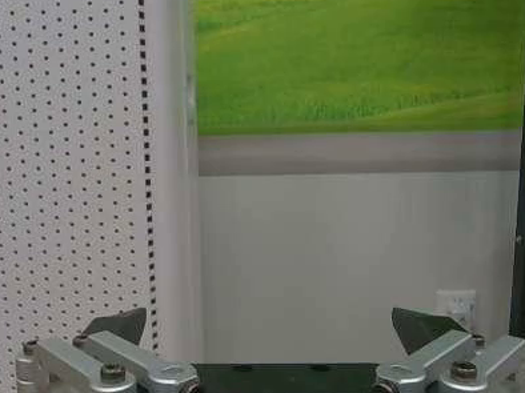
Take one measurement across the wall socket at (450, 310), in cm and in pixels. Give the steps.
Physical size ≈ 7.9 cm
Opposite edges: (436, 310), (475, 310)
Apparent size = 475 - 436 = 39 px
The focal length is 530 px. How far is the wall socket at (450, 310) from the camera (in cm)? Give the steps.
Distance = focal length · physical size / apparent size = 530 · 7.9 / 39 = 107.4 cm
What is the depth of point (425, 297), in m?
1.123
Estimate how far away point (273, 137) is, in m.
1.081
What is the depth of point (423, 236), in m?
1.101
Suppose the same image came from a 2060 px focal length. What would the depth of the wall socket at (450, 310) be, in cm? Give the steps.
Distance = focal length · physical size / apparent size = 2060 · 7.9 / 39 = 417.3 cm
